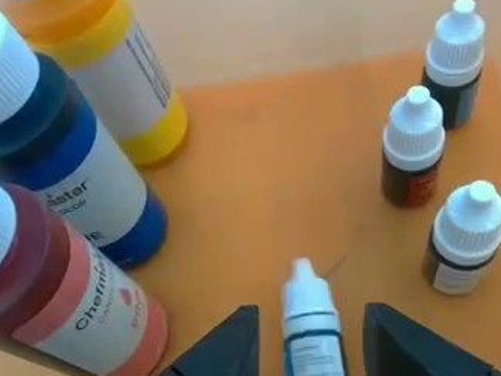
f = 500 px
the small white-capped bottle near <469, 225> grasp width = 18 millimeters
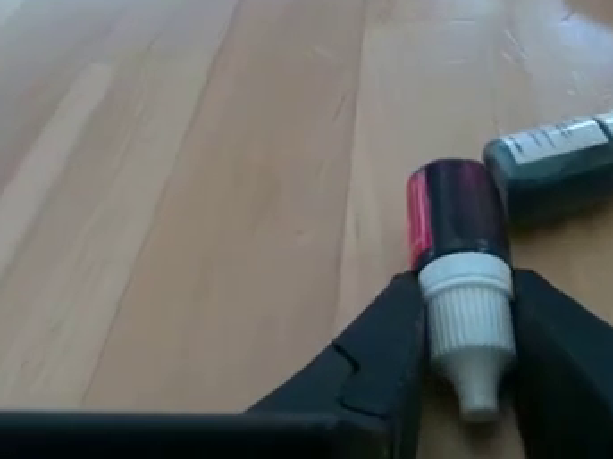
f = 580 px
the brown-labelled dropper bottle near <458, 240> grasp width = 14 millimeters
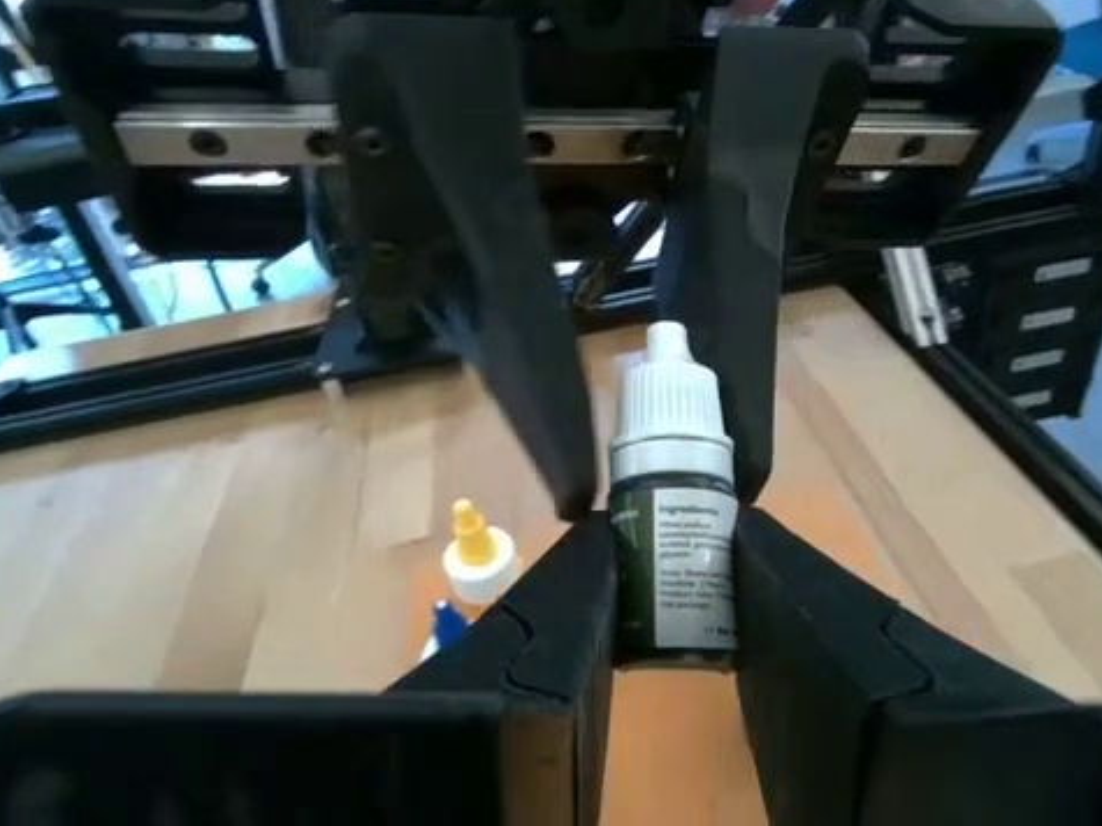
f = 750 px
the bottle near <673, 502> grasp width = 16 millimeters
